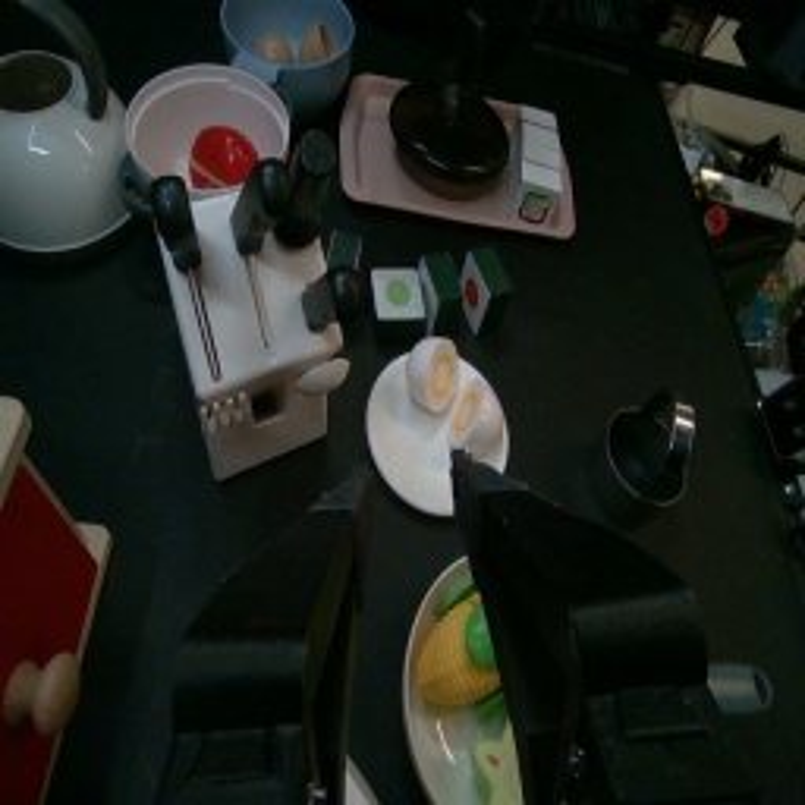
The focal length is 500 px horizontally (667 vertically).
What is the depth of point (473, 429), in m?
0.340
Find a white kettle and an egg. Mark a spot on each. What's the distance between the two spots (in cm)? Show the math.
White kettle: pixel (64, 139), depth ~ 34.1 cm
Egg: pixel (432, 369), depth ~ 33.1 cm
Difference across the image ~ 28.3 cm
Depth difference = 34.1 - 33.1 = 1.0 cm
Straight-line distance = sqrt(difference across the image**2 + depth difference**2) = sqrt(28.3**2 + 1.0**2) = 28.3 cm
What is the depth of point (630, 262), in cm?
46.9
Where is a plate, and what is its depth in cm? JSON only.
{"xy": [410, 448], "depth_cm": 33.6}
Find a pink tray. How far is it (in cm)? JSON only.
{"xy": [369, 168], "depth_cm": 46.4}
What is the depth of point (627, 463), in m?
0.352
